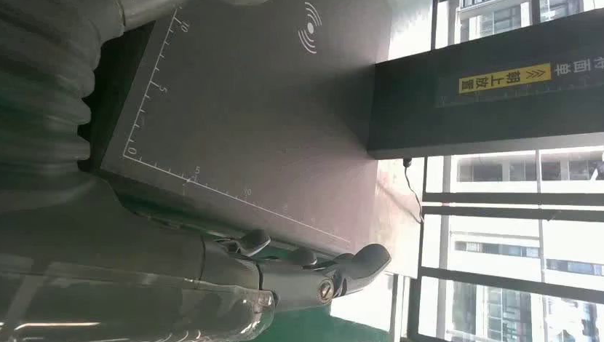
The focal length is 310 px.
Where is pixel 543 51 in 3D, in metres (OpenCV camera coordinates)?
(0.257, -0.128, 0.331)

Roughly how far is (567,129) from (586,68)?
0.209 feet

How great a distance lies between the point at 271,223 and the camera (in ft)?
0.89

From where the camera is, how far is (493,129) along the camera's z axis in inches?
13.40

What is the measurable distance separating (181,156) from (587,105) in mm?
369

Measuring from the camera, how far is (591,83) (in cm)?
30.0

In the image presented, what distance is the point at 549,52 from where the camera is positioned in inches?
12.87

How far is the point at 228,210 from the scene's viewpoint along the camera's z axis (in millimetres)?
234

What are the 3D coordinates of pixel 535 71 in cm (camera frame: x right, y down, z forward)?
(24.9, -10.6, 33.0)

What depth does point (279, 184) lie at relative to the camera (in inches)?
11.01

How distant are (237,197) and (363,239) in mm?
229

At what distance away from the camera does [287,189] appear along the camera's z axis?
0.946 feet

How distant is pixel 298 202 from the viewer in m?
0.30

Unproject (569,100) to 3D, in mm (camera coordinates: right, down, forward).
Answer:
(265, -70, 307)

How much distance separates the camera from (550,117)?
0.31m
